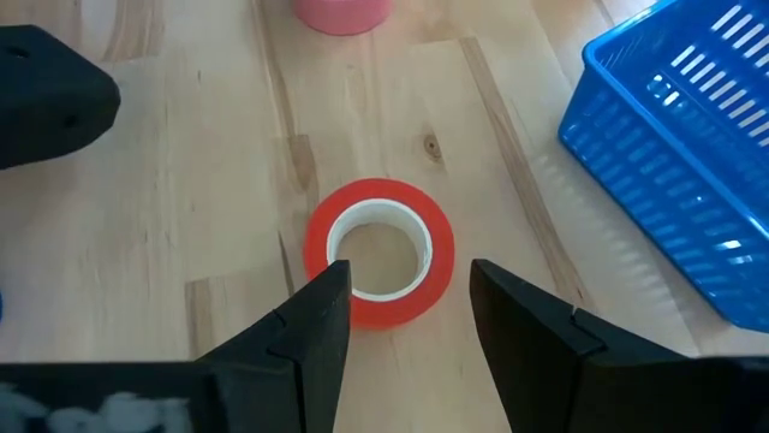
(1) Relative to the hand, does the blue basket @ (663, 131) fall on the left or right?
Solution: right
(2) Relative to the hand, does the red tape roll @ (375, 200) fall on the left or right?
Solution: left
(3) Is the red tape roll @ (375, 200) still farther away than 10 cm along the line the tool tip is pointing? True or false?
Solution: false
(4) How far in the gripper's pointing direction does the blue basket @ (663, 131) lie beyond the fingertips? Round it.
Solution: ~2 in
